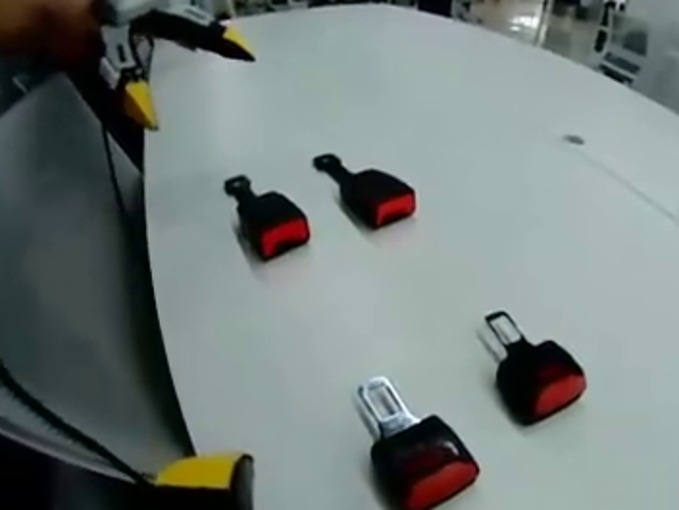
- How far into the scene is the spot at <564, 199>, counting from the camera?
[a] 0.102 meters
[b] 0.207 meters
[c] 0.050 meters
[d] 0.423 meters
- [d] 0.423 meters
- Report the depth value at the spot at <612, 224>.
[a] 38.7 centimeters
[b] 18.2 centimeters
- [a] 38.7 centimeters
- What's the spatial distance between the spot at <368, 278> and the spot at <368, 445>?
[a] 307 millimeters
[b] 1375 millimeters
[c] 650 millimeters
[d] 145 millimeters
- [d] 145 millimeters
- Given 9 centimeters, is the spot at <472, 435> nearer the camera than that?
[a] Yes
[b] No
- [b] No
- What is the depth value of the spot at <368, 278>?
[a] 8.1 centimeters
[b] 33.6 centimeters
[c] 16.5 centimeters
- [b] 33.6 centimeters
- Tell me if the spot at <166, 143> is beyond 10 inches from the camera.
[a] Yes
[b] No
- [a] Yes
